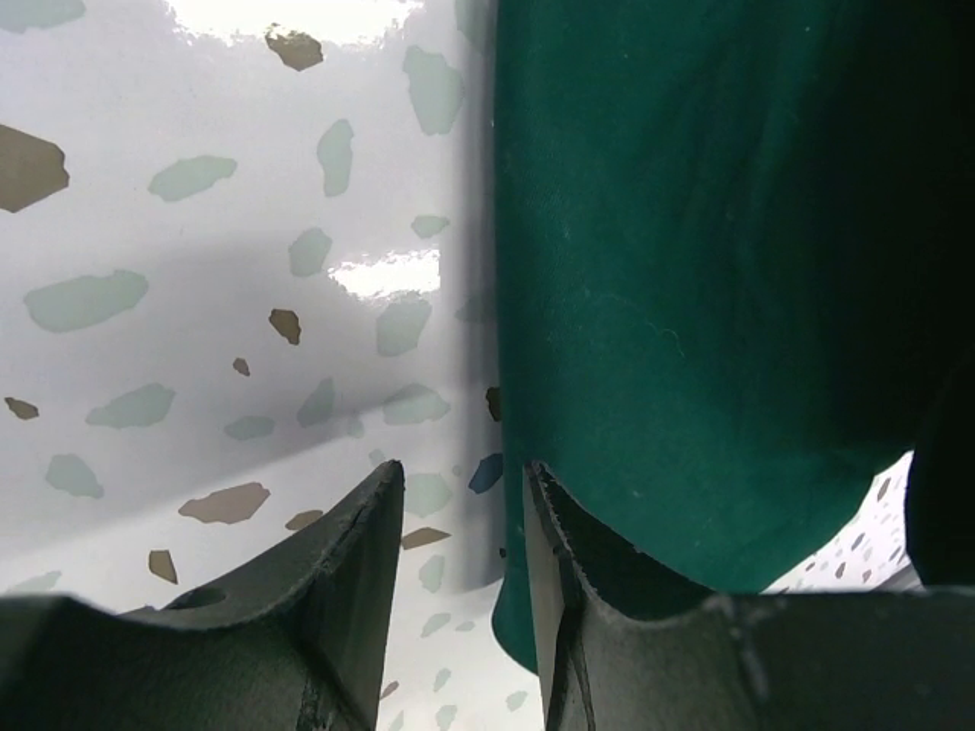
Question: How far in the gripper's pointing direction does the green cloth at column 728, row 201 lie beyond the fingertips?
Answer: approximately 3.3 inches

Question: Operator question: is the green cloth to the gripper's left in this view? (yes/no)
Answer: no

